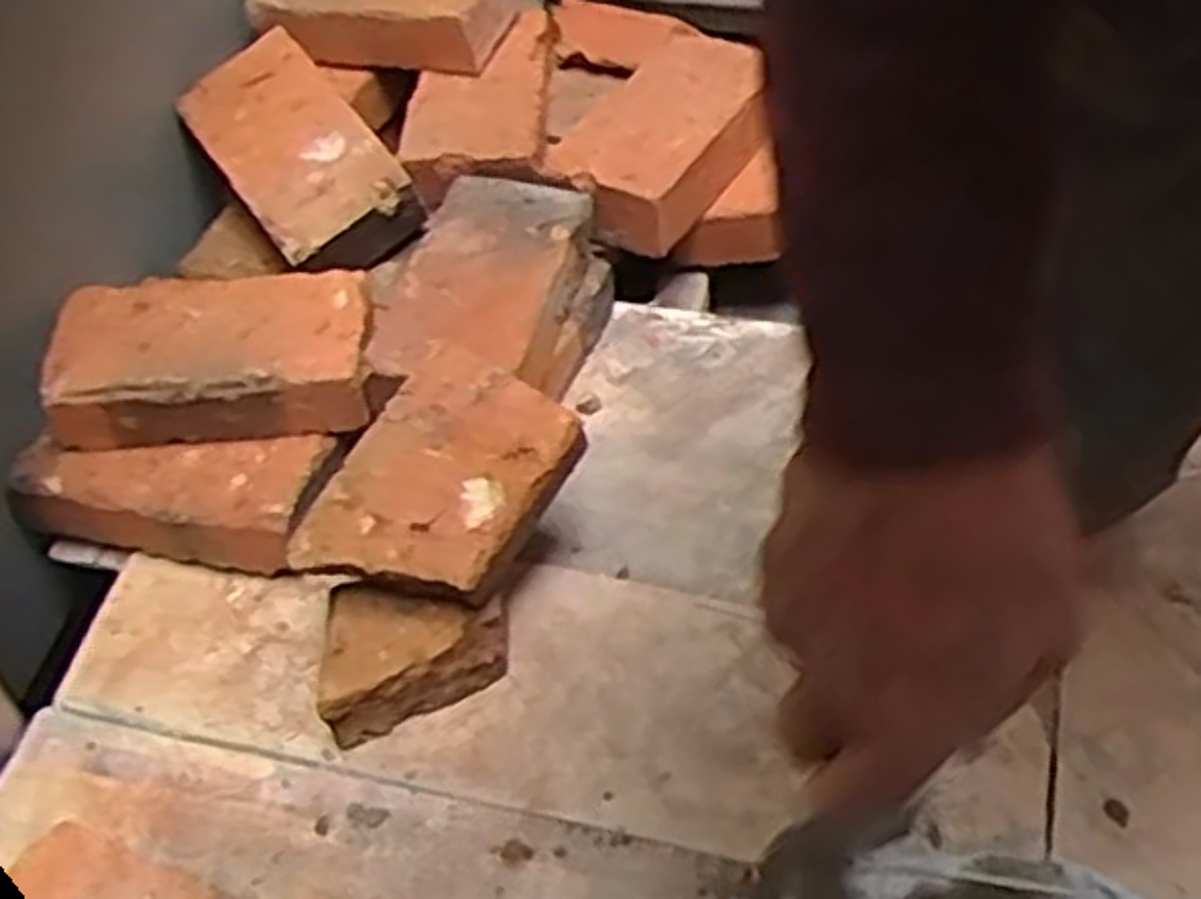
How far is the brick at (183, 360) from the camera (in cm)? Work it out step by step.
Edge pixels: (41, 370), (364, 347)
Real size ~ 19.7 cm
Size in pixels = sqrt((364 - 41)**2 + (370 - 347)**2) = 324 px
Focal length ~ 1280 px
Distance from the camera = focal length * real size / size in pixels = 1280 * 19.7 / 324 = 77.8 cm
